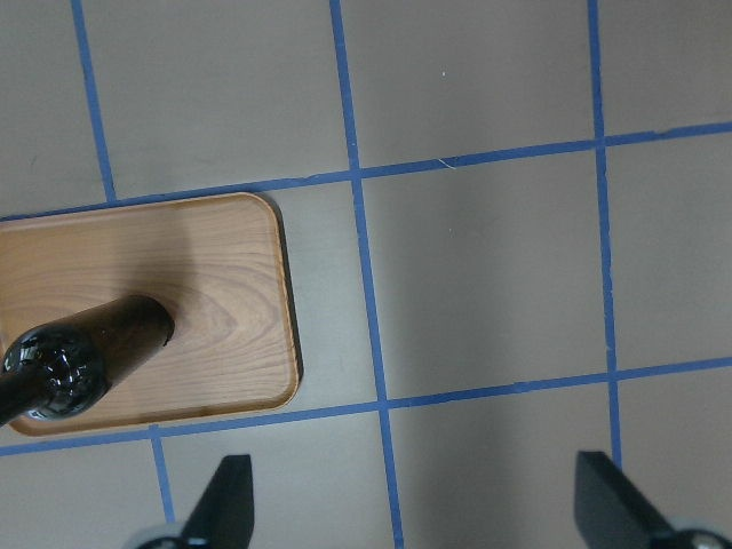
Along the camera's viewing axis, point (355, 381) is 21.7 inches out.
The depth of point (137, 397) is 21.7 inches.
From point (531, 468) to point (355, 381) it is 8.3 inches.
